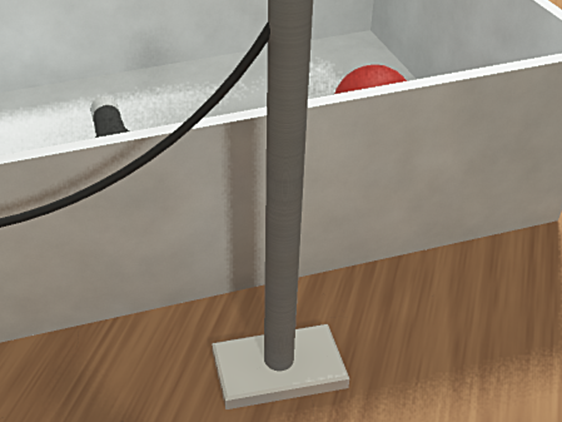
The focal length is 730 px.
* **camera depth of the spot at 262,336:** 55.9 cm.
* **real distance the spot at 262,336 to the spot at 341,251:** 11.1 cm.
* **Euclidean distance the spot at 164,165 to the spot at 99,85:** 39.3 cm.
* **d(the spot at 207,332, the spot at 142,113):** 32.8 cm.
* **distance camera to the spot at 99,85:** 85.9 cm.
